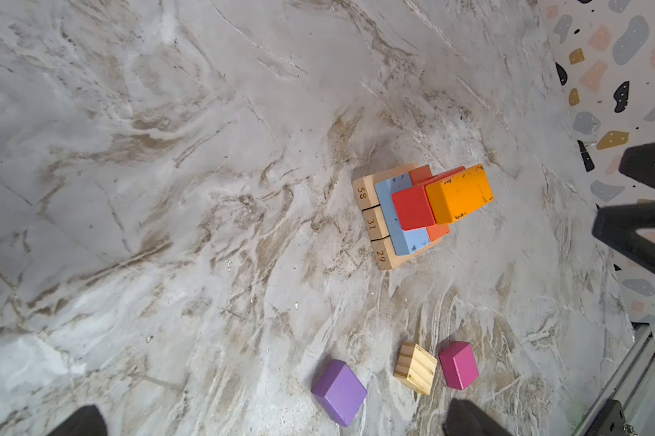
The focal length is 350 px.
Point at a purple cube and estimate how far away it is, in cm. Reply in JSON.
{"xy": [340, 391], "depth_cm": 24.6}
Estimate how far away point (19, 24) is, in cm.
19.5
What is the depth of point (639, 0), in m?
0.530
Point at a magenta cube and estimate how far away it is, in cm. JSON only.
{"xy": [459, 365], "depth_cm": 31.4}
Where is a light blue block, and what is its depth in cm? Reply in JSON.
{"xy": [408, 240], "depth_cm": 28.4}
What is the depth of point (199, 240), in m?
0.228
